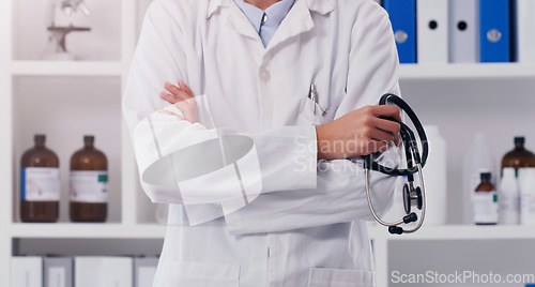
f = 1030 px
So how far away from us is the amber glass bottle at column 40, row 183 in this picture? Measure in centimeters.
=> I'd estimate 252.4 cm.
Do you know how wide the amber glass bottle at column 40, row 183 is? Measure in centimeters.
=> Probably around 9.8 cm.
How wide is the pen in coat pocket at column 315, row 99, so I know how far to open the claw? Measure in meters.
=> About 0.012 m across.
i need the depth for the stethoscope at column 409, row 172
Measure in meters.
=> Looks like 1.645 m.
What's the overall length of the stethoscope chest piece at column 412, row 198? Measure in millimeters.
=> Somewhere around 44 mm.
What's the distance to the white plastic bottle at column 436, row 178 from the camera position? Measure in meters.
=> It's about 2.518 m away.
